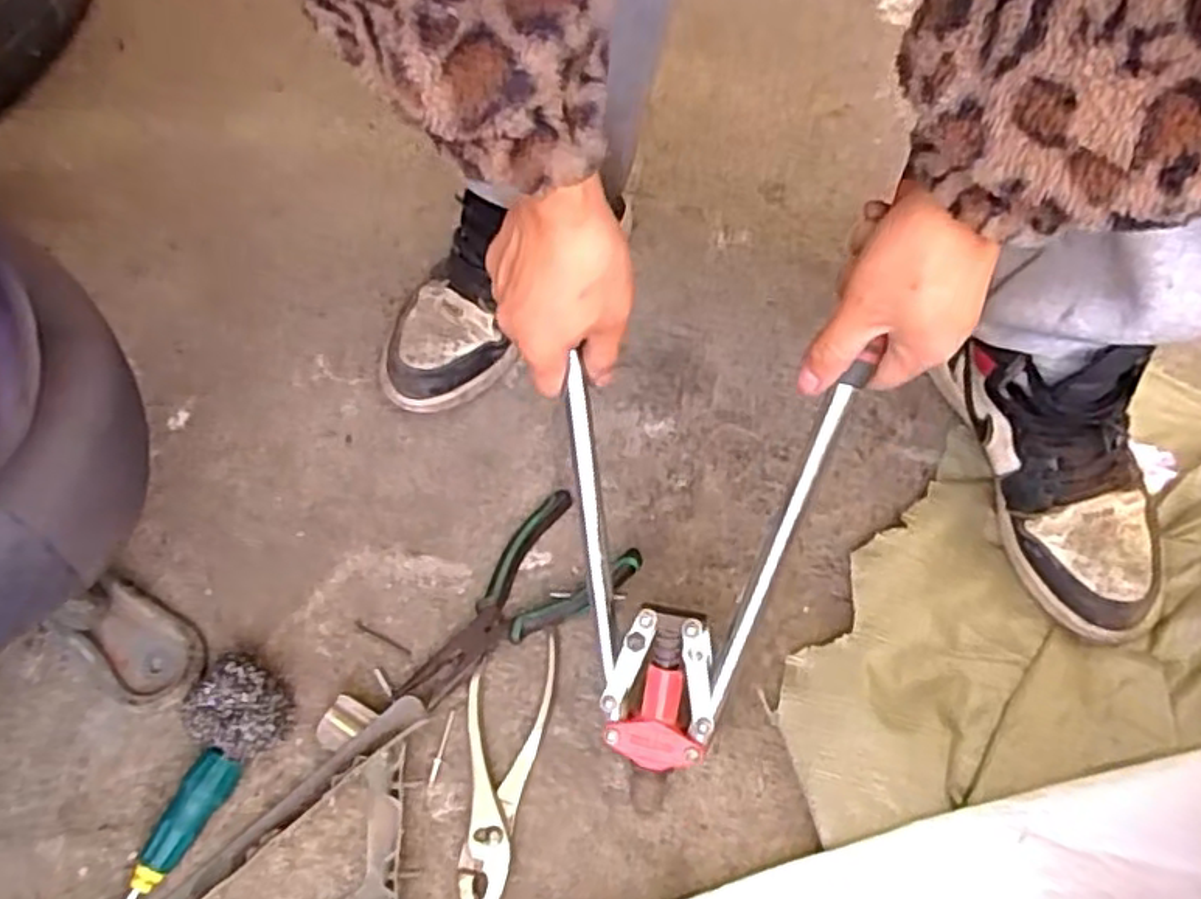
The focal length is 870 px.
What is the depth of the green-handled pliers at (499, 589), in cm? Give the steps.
Opposite edges: (570, 492), (391, 699)
Physical span across the line of sight ≈ 19.4 cm
Span in pixels = √((570 - 391)² + (699 - 492)²) = 274 px
Distance = focal length × physical span / span in pixels = 870 × 19.4 / 274 = 61.6 cm
